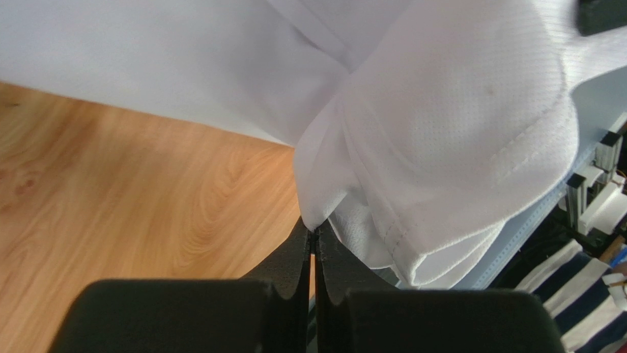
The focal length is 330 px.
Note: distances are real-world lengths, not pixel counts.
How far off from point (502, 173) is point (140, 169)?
0.174m

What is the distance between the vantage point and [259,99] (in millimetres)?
201

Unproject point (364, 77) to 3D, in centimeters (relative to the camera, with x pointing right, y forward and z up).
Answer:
(2.1, 13.3, 4.0)

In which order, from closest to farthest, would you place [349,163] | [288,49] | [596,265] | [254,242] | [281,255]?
[281,255] → [349,163] → [288,49] → [254,242] → [596,265]

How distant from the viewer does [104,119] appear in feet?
0.524

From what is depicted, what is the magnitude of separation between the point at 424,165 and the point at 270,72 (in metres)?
0.118

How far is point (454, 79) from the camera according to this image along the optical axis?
0.349ft

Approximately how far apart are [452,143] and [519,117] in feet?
0.067

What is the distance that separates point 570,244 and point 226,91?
1.191 m

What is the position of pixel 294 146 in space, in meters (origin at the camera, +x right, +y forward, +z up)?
(-0.013, 0.230, 0.021)

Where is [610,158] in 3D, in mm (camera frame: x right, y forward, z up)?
(661, 725, 40)

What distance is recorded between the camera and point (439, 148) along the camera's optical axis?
0.368 feet

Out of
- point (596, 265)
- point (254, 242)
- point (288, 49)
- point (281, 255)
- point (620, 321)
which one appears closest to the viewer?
point (281, 255)

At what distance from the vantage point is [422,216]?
0.386 ft

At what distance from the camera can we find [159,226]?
20.7 centimetres

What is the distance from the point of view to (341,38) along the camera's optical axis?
0.206m

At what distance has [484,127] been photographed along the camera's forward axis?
0.344 ft

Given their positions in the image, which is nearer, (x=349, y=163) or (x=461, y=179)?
(x=461, y=179)

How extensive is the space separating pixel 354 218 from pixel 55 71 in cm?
14.1

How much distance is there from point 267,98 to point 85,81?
0.093 m

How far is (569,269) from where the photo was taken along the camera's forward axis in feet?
3.139

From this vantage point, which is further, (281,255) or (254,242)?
(254,242)
